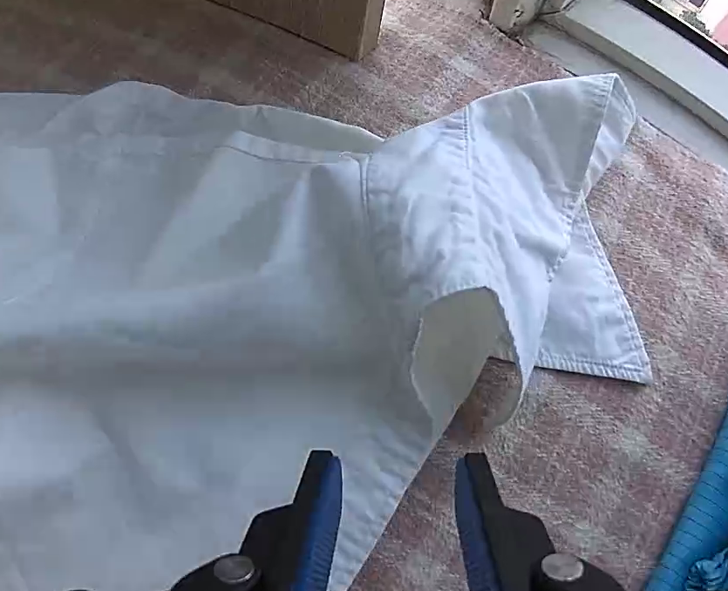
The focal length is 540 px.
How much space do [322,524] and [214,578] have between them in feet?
0.088

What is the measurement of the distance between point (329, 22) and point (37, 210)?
14.8cm

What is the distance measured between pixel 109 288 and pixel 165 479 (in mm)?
71

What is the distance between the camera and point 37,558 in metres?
0.147

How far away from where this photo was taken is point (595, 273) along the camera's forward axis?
19.5 centimetres

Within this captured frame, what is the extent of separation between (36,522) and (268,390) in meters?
0.100

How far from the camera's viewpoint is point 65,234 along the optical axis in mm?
188

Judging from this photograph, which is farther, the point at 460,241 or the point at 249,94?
the point at 249,94

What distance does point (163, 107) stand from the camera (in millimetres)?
210

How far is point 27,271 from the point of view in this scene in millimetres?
179

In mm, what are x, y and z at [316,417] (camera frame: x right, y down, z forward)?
(-16, 40, 172)

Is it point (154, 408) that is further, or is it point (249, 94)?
point (249, 94)

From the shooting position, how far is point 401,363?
0.172 metres

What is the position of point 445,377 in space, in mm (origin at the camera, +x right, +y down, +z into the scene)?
(26, 26, 170)

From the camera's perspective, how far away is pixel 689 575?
0.144 m

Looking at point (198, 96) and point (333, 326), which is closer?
point (333, 326)

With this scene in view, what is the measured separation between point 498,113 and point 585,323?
84mm

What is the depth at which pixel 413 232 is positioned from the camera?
156 mm

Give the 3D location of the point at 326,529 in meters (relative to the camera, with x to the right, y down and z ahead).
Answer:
(-0.008, 0.045, 0.097)

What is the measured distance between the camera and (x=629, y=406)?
0.178 metres

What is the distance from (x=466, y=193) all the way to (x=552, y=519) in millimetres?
112
